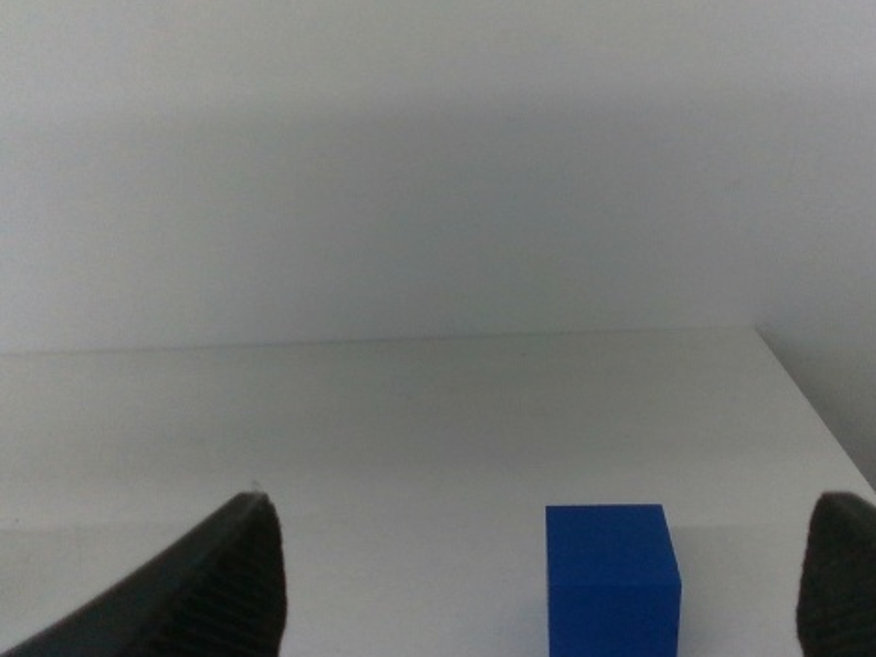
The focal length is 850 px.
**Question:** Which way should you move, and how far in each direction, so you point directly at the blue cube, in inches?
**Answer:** 1.5 in right; 4.8 in down

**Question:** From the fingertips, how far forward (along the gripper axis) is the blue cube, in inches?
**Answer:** 6.9 in

